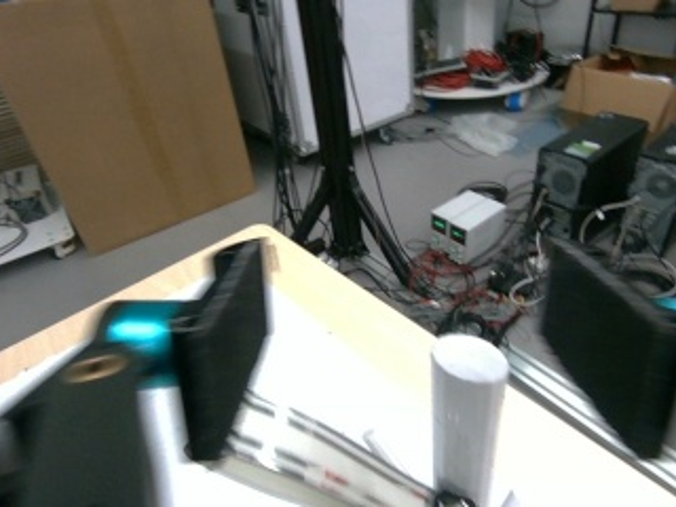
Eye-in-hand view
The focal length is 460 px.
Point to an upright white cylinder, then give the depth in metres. (465,421), 0.1 m
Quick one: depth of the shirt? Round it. I can't see the shirt here.
